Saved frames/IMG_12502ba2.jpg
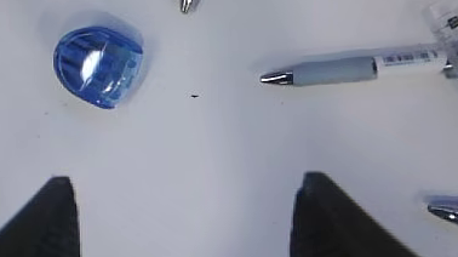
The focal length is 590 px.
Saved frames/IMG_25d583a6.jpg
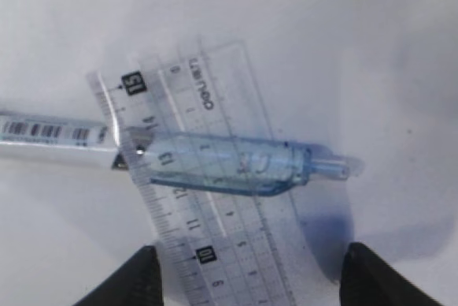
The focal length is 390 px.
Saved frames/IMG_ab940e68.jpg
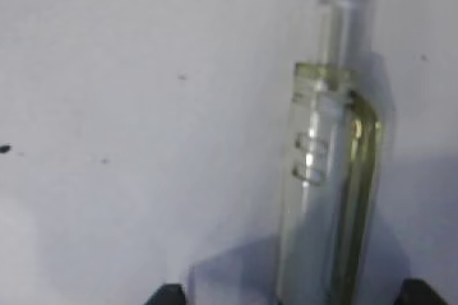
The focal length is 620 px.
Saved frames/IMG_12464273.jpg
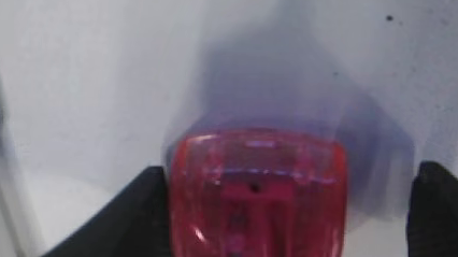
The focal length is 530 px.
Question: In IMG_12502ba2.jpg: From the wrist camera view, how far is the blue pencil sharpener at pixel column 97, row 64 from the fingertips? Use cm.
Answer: 17.8

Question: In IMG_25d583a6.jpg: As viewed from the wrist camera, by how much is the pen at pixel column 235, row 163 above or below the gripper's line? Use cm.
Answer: 3.3 up

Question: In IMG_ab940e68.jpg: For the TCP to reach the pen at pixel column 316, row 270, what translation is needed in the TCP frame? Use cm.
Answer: 0.5 to the right, 1.1 up, 0.7 back

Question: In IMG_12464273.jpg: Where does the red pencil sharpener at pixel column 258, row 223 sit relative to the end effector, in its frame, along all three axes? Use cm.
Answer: 0.6 to the left, 0.1 down, 1.3 back

